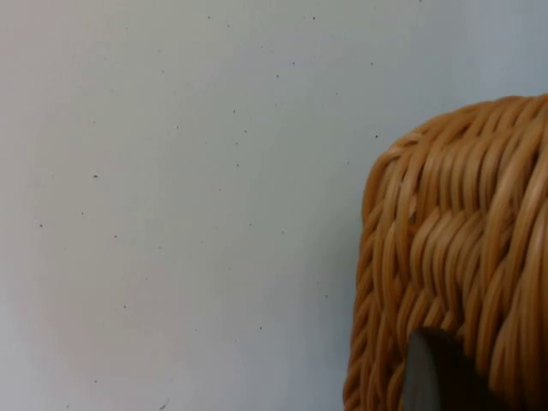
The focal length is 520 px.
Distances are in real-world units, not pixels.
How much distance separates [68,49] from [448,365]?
175 millimetres

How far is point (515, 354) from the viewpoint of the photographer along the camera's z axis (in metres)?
0.099

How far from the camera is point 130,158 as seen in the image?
0.219 meters

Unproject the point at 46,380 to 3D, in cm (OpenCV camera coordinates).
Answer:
(-9.0, 6.5, 20.8)

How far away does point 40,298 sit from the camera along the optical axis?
20.3cm

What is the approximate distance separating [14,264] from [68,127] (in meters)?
0.055

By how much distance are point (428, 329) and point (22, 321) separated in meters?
0.155

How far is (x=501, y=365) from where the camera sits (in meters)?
0.101

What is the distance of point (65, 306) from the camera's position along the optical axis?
0.210 m

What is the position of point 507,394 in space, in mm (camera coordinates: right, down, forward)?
(45, 35, 105)

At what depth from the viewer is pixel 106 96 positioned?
21.0 centimetres

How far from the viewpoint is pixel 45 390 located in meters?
0.207

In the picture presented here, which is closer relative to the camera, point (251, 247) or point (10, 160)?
point (10, 160)

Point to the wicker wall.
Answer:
(454, 241)

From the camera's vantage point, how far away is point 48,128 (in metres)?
0.198

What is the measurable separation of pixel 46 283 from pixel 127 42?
0.101 meters
